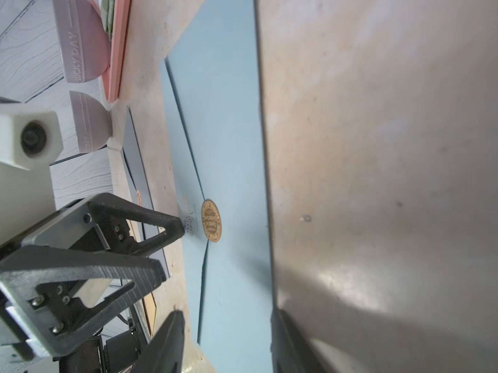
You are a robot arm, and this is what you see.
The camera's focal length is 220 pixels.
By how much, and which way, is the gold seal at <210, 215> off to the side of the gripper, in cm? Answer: Looks like 1.2 cm to the left.
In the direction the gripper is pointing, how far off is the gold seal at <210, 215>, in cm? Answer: It's 5.0 cm.
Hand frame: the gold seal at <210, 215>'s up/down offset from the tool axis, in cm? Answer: Around 1.7 cm up, I think.
